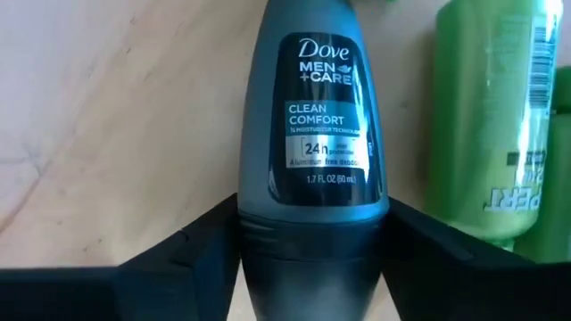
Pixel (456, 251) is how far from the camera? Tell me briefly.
Seen from the camera, pixel (456, 251) lies at a depth of 0.06 metres.
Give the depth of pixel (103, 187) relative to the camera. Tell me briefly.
From the viewpoint of this photo, pixel (103, 187) is 0.11 metres away.
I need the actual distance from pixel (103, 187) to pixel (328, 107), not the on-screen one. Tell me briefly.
The straight-line distance between pixel (103, 187) and pixel (328, 107) is 0.09 metres.
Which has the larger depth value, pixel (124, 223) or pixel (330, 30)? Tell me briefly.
Between pixel (124, 223) and pixel (330, 30), the object deeper in the scene is pixel (124, 223).
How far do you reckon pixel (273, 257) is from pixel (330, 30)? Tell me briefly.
Pixel (273, 257) and pixel (330, 30) are 0.07 metres apart.
